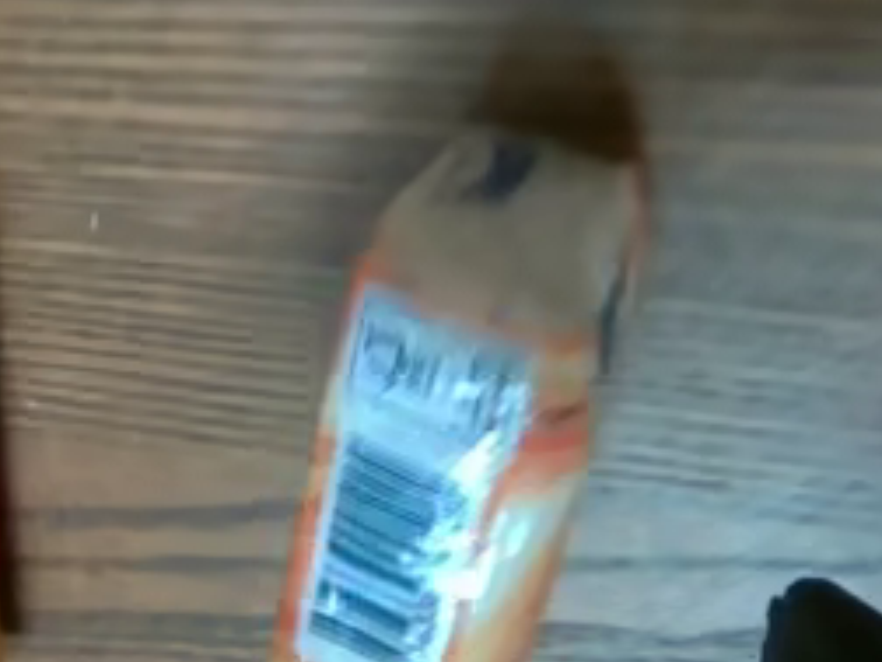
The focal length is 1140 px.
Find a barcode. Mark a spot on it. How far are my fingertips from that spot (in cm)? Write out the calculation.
Where the fingertips would meet: at (351, 633), depth ~ 9.5 cm
Barcode: at (372, 537), depth ~ 11.6 cm
Ahead = object depth - fingertip depth = 11.6 - 9.5 = 2.1 cm
Right of the fingertips ~ 0.2 cm
Down from the fingertips ~ -0.2 cm
Distance = sqrt(ahead**2 + right**2 + down**2) = sqrt(2.1**2 + 0.2**2 + (-0.2)**2) = 2.1 cm
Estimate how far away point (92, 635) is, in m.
0.206
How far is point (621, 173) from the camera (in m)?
0.142
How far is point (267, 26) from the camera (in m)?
0.159
